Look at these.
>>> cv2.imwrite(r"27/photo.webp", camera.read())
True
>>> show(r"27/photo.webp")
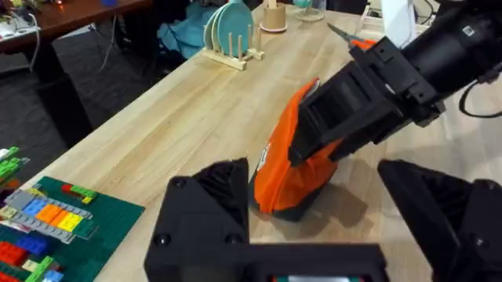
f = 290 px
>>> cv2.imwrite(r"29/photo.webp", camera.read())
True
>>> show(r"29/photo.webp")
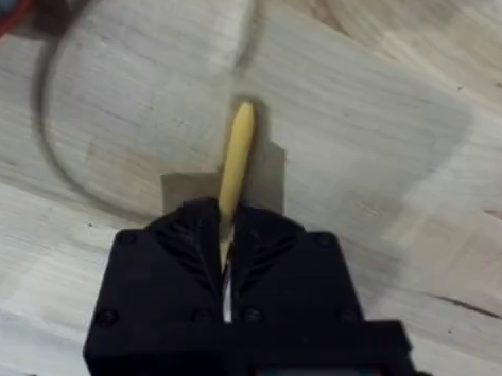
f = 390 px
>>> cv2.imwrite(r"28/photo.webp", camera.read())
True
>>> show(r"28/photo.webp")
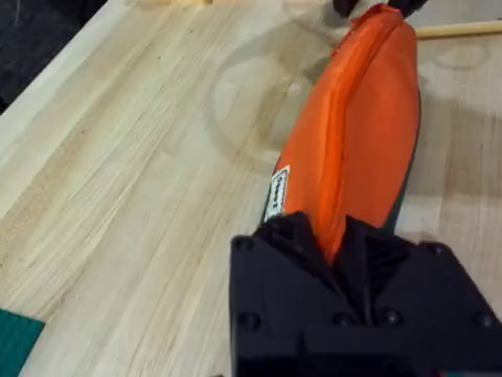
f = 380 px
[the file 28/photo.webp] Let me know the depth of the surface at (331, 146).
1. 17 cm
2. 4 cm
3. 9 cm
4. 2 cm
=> 1
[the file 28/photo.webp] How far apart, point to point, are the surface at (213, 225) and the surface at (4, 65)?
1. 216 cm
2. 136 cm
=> 1
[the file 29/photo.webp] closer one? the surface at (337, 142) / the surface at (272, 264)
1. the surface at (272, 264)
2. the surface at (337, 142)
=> 1
